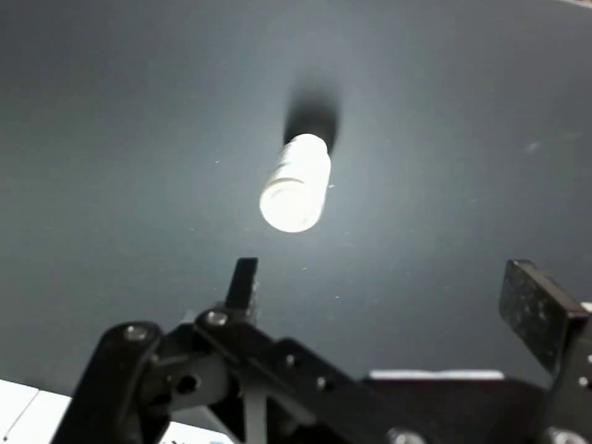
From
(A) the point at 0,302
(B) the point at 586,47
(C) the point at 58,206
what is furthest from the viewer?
(A) the point at 0,302

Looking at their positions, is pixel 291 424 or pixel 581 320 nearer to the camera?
pixel 291 424

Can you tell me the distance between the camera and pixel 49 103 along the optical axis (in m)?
0.458

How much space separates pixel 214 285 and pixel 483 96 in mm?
364

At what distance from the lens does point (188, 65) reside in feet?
1.382

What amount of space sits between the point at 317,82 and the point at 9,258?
0.452m

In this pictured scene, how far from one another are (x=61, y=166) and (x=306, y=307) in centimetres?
32.3

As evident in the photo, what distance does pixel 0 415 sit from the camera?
688 millimetres

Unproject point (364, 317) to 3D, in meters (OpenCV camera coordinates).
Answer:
(0.084, 0.118, 0.558)

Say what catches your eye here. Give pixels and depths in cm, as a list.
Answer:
- bottle (297, 187): 35.5 cm

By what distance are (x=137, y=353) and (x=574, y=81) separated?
425 millimetres

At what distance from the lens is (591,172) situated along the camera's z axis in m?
0.428

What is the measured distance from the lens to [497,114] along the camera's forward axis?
1.347 ft

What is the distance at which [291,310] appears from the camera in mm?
567

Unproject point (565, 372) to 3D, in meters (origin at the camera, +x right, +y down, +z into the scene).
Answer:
(0.053, 0.030, 0.089)

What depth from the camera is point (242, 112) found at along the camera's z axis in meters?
0.440

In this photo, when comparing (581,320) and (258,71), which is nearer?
(581,320)

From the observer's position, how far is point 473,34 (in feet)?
1.244
